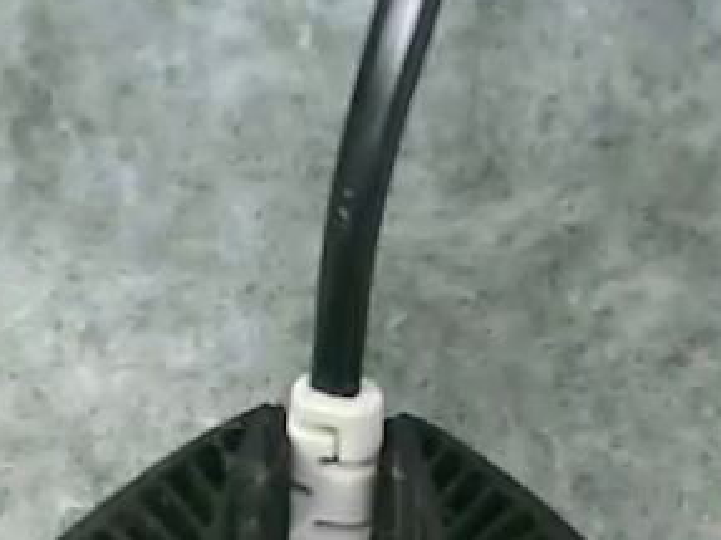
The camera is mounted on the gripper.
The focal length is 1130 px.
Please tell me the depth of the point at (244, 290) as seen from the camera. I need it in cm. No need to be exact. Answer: Around 13 centimeters.
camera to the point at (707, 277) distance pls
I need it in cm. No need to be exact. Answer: I'd say 13 centimeters.
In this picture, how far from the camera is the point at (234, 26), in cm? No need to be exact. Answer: Around 12 centimeters.
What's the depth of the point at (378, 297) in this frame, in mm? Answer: 129 millimeters.
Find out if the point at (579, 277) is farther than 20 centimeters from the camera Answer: no
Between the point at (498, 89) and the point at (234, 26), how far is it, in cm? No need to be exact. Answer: Looks like 3 centimeters.
